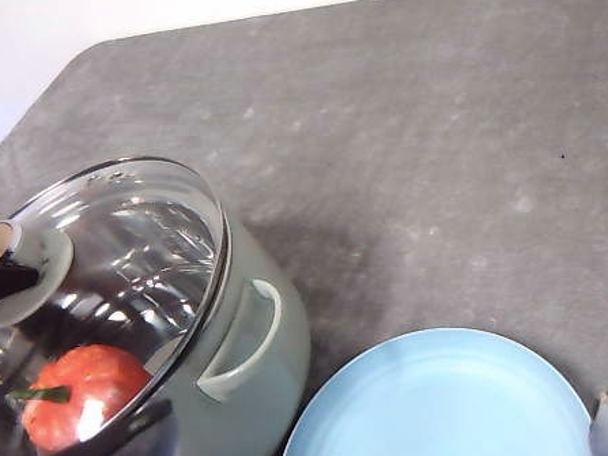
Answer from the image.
- If a spotlight sweeping sideways lit the steamer first and then the lid, which way was it moving, left or right?
- left
- Interpolating halfway from the lid toward the steamer, is the new point to the left or right of where you started?
- right
- Which side of centre, left or right, is the only one the orange-red pumpkin is present in?
- left
- Scanning the photo bottom row first and moving up, which gets encountered earlier, the lid or the steamer?
- the steamer
- With the camera turning rightward, would whatever is at the centre of the current view leave the shot earlier or later than the orange-red pumpkin?
- later
